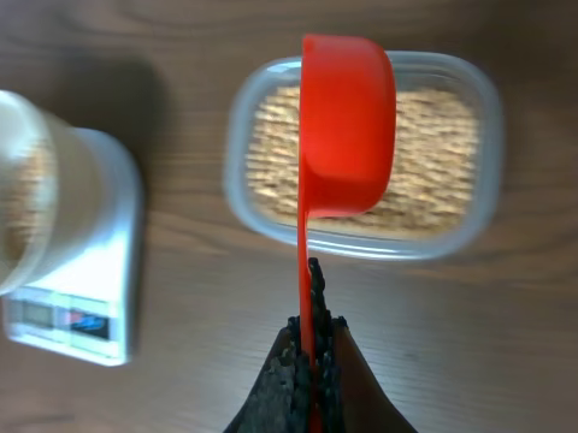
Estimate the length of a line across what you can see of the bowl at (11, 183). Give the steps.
Actual span ≈ 15.1 cm
Edges: (11, 93), (11, 290)
Span in the image = 290 - 93 = 197 px
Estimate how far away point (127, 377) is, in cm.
37.2
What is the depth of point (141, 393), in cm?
36.4
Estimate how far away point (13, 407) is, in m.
0.426
